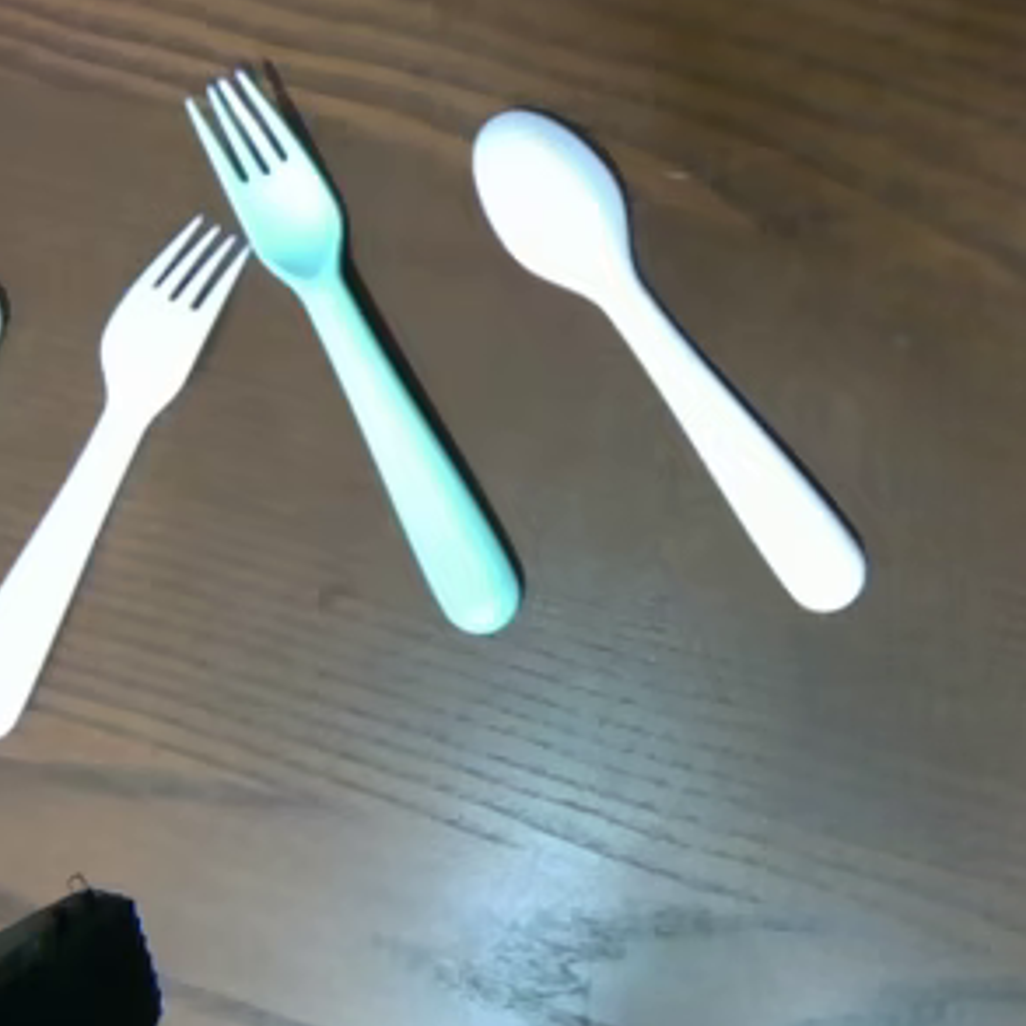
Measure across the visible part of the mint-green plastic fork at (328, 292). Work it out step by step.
Physical size ~ 16.7 cm
Edges: (221, 77), (497, 628)
Apparent size = sqrt((497 - 221)**2 + (628 - 77)**2) = 616 px
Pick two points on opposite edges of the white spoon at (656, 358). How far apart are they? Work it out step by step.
Physical size ~ 16.0 cm
Edges: (495, 117), (826, 612)
Apparent size = sqrt((826 - 495)**2 + (612 - 117)**2) = 595 px
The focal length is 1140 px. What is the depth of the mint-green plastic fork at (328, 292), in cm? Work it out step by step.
Distance from the camera = focal length * physical size / apparent size = 1140 * 16.7 / 616 = 30.9 cm
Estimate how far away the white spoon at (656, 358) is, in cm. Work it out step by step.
Distance from the camera = focal length * physical size / apparent size = 1140 * 16.0 / 595 = 30.7 cm
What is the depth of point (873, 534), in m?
0.309
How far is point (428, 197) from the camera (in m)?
0.308
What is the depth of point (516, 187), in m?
0.304
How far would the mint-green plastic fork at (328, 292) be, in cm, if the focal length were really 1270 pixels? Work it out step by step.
Distance from the camera = focal length * physical size / apparent size = 1270 * 16.7 / 616 = 34.4 cm
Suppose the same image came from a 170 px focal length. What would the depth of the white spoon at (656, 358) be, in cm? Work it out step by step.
Distance from the camera = focal length * physical size / apparent size = 170 * 16.0 / 595 = 4.6 cm
